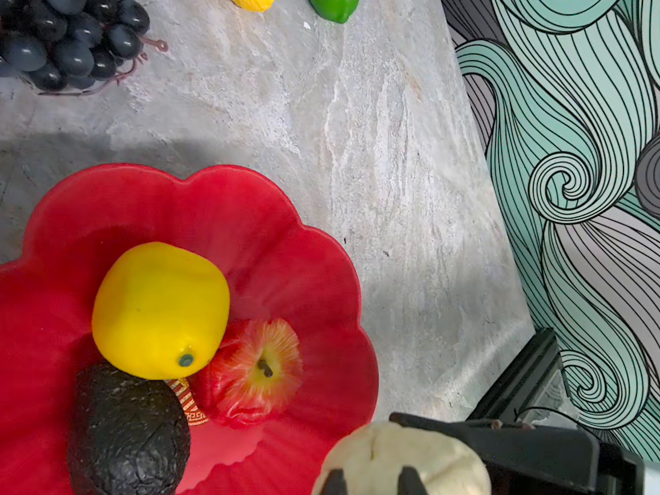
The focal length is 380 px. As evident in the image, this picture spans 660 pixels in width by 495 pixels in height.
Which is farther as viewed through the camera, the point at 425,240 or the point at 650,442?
the point at 650,442

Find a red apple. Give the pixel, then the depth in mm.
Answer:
(255, 371), 232 mm

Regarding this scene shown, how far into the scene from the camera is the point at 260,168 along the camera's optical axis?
0.34 meters

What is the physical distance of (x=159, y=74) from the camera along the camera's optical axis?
306 millimetres

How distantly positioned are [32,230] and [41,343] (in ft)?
0.20

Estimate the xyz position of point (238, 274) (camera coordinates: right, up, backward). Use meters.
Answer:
(-0.069, -0.021, -0.305)

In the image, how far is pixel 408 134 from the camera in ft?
1.61

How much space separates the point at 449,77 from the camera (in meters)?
0.58

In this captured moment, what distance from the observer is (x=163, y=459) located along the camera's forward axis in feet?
0.67

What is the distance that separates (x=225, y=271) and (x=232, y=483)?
139 millimetres

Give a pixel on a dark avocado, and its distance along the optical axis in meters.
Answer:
(128, 445), 0.198 meters

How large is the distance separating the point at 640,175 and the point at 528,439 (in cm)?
56.9

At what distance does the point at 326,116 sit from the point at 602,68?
440 millimetres

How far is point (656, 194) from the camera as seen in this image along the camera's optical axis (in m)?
0.52

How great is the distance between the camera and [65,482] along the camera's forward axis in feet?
0.70

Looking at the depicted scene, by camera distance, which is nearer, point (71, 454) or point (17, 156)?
point (71, 454)

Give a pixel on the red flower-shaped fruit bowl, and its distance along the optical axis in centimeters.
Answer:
[8, 297], 19.4 centimeters

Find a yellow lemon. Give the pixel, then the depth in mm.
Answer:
[160, 308], 205 mm

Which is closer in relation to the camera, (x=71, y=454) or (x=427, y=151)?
(x=71, y=454)

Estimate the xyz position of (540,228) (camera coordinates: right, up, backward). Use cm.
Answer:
(37.5, 3.0, -64.5)

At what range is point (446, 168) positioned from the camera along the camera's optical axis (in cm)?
53.3
